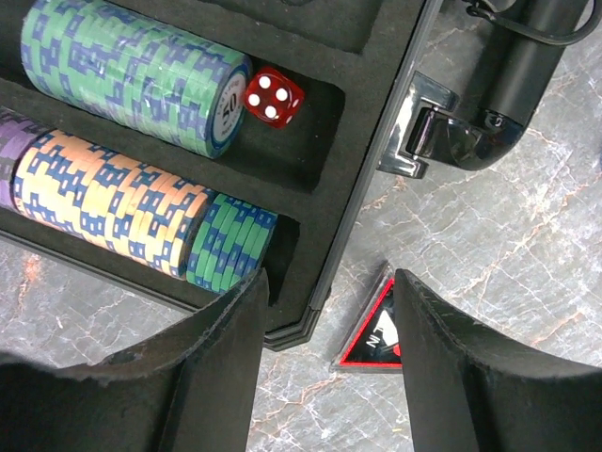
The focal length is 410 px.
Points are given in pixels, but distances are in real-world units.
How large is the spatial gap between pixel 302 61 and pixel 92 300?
19.3cm

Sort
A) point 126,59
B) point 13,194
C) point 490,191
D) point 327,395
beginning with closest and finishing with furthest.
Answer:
point 126,59
point 13,194
point 490,191
point 327,395

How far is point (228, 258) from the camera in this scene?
0.151 metres

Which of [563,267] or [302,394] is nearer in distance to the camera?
[563,267]

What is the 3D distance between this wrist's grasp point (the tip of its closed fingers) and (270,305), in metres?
0.035

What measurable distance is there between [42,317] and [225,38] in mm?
214

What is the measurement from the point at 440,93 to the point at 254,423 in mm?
215

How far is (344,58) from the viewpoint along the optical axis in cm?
13.9

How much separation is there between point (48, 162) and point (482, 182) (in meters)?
0.182

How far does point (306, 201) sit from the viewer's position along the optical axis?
0.508ft

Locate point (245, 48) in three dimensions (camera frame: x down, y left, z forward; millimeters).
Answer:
(-62, 19, 145)

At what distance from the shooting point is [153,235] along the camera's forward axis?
0.152m

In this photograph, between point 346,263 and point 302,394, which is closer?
point 346,263

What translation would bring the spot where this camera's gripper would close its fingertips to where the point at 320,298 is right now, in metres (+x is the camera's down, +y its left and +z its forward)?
(0.010, 0.003, 0.014)

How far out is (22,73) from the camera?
0.182 m

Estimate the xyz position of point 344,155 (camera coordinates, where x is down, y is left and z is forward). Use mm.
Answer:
(-25, -16, 147)

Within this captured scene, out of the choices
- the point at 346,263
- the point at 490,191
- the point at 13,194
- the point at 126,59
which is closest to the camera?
the point at 126,59

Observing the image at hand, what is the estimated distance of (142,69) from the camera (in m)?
0.136

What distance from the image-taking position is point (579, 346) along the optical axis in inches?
7.80

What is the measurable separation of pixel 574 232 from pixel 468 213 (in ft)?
0.168

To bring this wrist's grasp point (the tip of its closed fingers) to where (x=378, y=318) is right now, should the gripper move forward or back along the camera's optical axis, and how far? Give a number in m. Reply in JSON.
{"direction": "forward", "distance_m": 0.061}

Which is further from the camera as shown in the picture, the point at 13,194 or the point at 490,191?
the point at 490,191

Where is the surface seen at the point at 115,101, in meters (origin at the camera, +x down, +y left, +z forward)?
(-0.042, 0.063, 0.143)

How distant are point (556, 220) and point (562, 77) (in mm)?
66

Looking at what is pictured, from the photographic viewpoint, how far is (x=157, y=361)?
0.238ft

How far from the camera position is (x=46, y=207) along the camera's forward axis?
0.158 metres

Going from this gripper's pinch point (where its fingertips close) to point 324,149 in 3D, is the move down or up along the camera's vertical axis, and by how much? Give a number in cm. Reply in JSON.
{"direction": "up", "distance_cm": 5.1}
